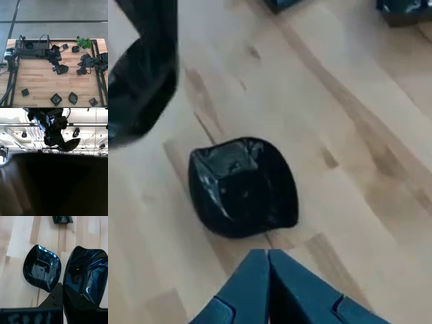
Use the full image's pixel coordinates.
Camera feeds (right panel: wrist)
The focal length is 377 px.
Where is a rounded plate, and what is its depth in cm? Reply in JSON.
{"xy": [243, 188], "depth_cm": 30.8}
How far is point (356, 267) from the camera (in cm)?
29.6
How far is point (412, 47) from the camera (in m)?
0.356
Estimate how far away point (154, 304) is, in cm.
31.5
